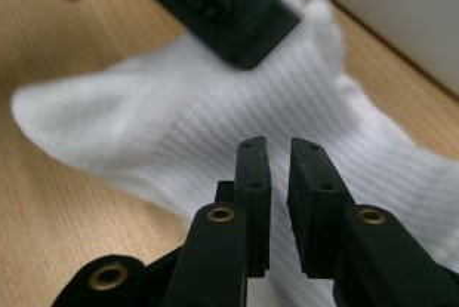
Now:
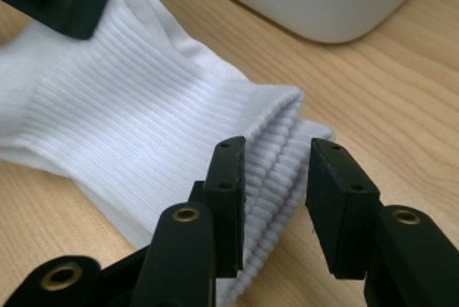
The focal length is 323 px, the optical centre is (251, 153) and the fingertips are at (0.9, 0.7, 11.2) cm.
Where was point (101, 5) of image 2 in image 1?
[284, 34]
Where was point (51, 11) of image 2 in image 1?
[225, 34]
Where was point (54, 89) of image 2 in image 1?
[195, 127]
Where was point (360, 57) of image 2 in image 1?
out of view
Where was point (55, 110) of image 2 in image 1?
[190, 150]
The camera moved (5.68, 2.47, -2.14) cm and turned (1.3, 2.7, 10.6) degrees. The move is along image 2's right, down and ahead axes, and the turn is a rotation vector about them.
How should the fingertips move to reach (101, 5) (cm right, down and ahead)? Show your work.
Same point in image 1: (284, 34)
Lens distortion: small
Without the rotation = (284, 34) rotated by (-1.3, -2.7, -10.6) degrees = (247, 40)
Shift in x = 247 - 101 = 146 px
Pixels from centre = 247 - 251 = -4 px
Depth = (focal length · move right - pixels from centre · move ahead) / shift = (323 · 5.68 - (-4) · (-2.14)) / 146 = (1834.64 - 8.56) / 146 = 1826.08 / 146 = 12.5 cm
Right of the camera = (x - centre x) · depth / focal length = (101 - 251) · 12.5 / 323 = -5.8 cm
Down from the camera = (y - centre y) · depth / focal length = (5 - 153) · 12.5 / 323 = -5.7 cm
From the fingertips = (right, down, depth) - fingertips = (-5.8, -5.7, 12.5) - (0.9, 0.7, 11.2) = (-6.7, -6.4, 1.3) cm
Would the fingertips close on that exact spot? no
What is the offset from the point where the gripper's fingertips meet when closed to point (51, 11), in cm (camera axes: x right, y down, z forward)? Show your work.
Same point in image 1: (225, 34)
Lens distortion: small
Without the rotation = (225, 34) rotated by (-1.3, -2.7, -10.6) degrees = (189, 50)
Shift in x = 189 - 51 = 138 px
Pixels from centre = 189 - 251 = -62 px
Depth = (focal length · move right - pixels from centre · move ahead) / shift = (323 · 5.68 - (-62) · (-2.14)) / 138 = (1834.64 - 132.68) / 138 = 1701.96 / 138 = 12.3 cm
Right of the camera = (x - centre x) · depth / focal length = (51 - 251) · 12.3 / 323 = -7.6 cm
Down from the camera = (y - centre y) · depth / focal length = (11 - 153) · 12.3 / 323 = -5.4 cm
From the fingertips = (right, down, depth) - fingertips = (-7.6, -5.4, 12.3) - (0.9, 0.7, 11.2) = (-8.5, -6.1, 1.1) cm
Would the fingertips close on that exact spot? no
